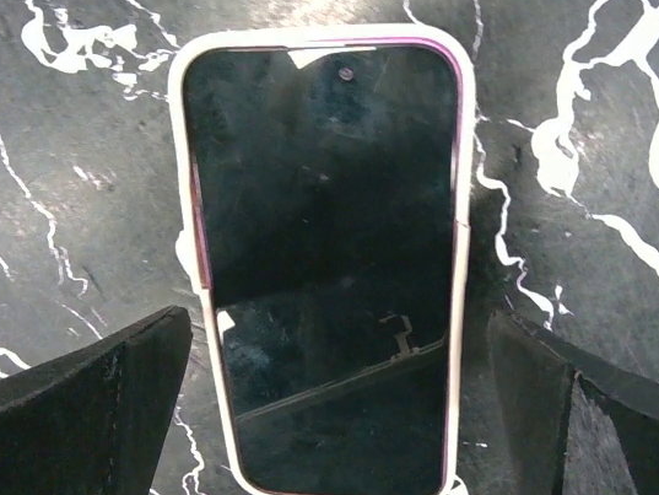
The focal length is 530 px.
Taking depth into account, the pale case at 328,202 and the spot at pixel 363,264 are 0.8 inches apart.
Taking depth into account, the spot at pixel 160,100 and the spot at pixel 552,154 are 4.2 inches apart.
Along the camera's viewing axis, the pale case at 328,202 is 5.5 inches out.
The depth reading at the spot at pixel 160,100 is 5.9 inches.
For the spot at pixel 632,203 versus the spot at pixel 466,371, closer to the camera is the spot at pixel 632,203.
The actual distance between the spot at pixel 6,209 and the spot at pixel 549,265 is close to 6.5 inches.
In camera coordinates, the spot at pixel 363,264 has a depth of 5.7 inches.
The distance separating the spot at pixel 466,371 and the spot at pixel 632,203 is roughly 2.8 inches.
